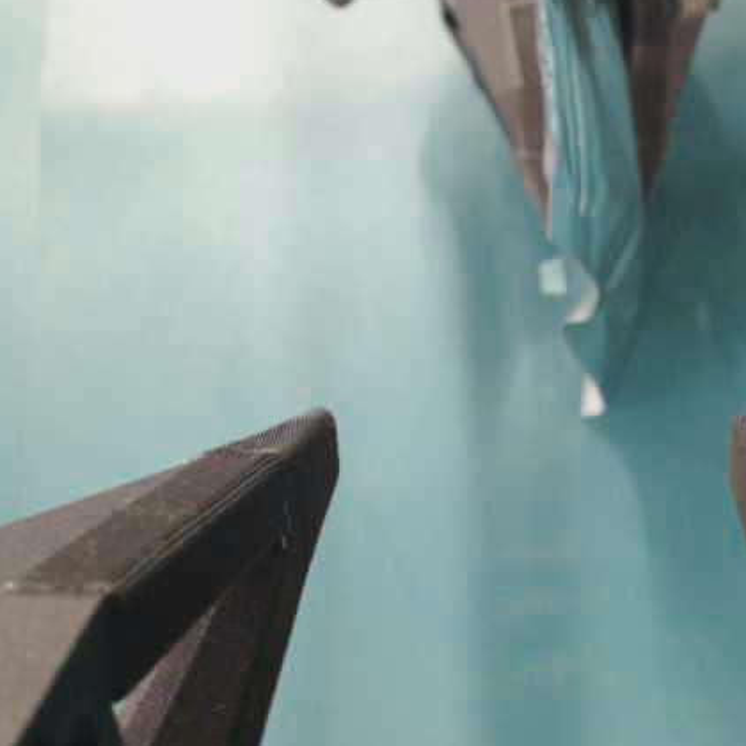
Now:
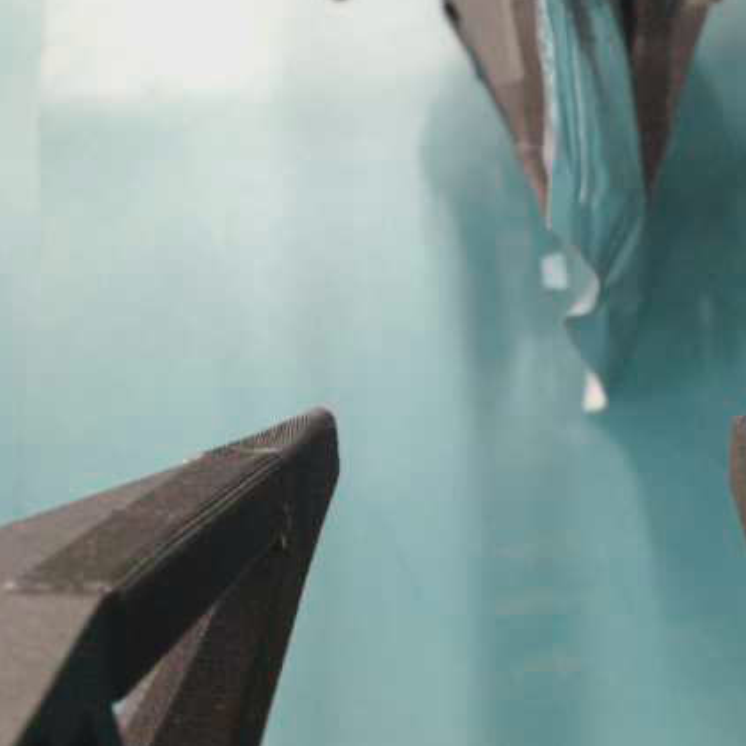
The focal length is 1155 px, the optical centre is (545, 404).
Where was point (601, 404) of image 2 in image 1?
[599, 408]
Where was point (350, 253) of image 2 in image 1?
[350, 256]
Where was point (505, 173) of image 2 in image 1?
[505, 178]
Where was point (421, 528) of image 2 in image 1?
[420, 530]
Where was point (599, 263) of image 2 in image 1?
[598, 271]
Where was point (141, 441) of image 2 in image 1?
[139, 442]
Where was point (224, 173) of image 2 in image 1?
[225, 176]
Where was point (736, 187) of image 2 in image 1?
[734, 193]
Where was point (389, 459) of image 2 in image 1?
[388, 461]
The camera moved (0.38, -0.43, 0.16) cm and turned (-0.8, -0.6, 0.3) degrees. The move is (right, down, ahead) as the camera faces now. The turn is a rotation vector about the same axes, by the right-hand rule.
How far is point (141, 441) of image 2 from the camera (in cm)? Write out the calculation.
Same point in image 1: (139, 442)
Lens distortion: small
Without the rotation = (139, 442) rotated by (0.8, 0.6, -0.3) degrees = (153, 428)
Shift in y = 428 - 441 = -13 px
Pixels from centre = 428 - 404 = 24 px
Depth = (focal length * move down - pixels from centre * move ahead) / shift = (1155 * (-0.43) - 24 * 0.16) / (-13) = (-496.65 - 3.84) / (-13) = -500.49 / (-13) = 38.5 cm
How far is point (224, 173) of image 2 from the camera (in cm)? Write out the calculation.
Same point in image 1: (225, 176)
Lens distortion: small
Without the rotation = (225, 176) rotated by (0.8, 0.6, -0.3) degrees = (236, 162)
Shift in x = 236 - 224 = 12 px
Pixels from centre = 236 - 545 = -309 px
Depth = (focal length * move right - pixels from centre * move ahead) / shift = (1155 * 0.38 - (-309) * 0.16) / 12 = (438.9 - (-49.44)) / 12 = 488.34 / 12 = 40.7 cm
